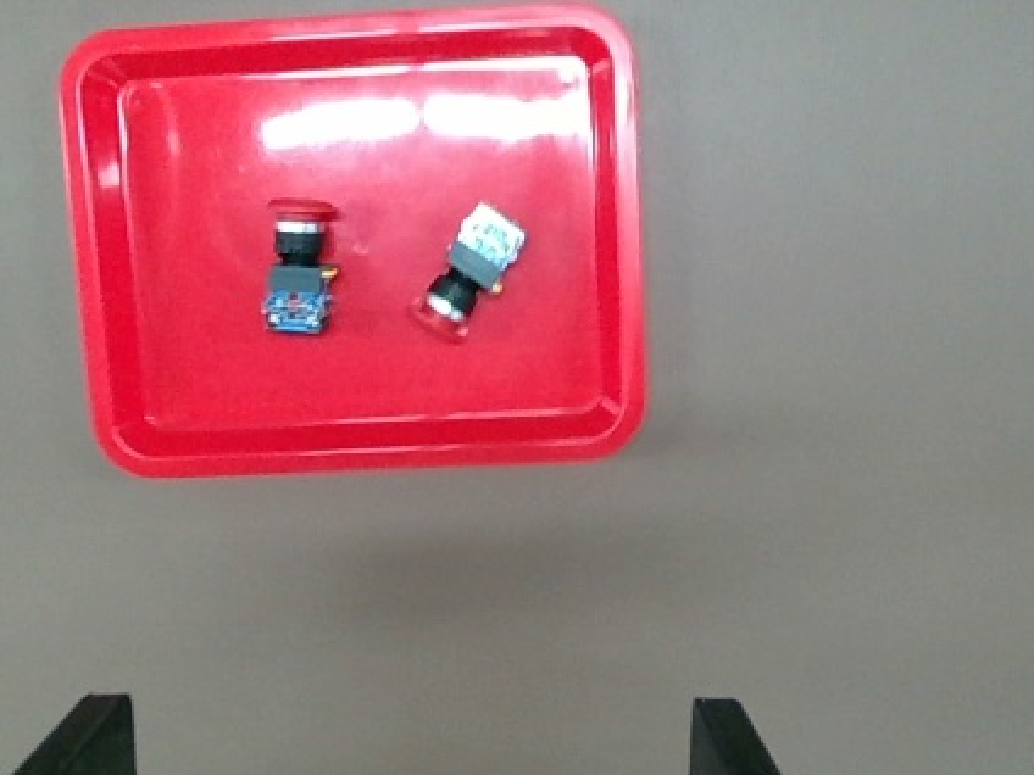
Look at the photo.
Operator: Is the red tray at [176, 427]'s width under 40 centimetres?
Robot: Yep.
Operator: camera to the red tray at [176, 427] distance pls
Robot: 0.603 metres.
